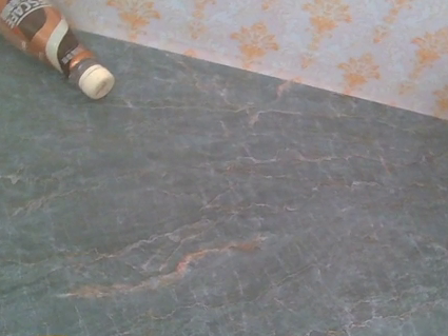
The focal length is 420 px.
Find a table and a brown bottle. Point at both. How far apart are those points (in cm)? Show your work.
Table: at (254, 257), depth ≈ 38.2 cm
Brown bottle: at (33, 23), depth ≈ 39.4 cm
Difference across the image ≈ 30.8 cm
Depth difference = 39.4 - 38.2 = 1.2 cm
Straight-line distance = sqrt(difference across the image^2 + depth difference^2) = sqrt(30.8^2 + 1.2^2) = 30.8 cm
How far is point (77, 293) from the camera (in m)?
0.318
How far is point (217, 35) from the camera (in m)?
0.497
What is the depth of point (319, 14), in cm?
47.5
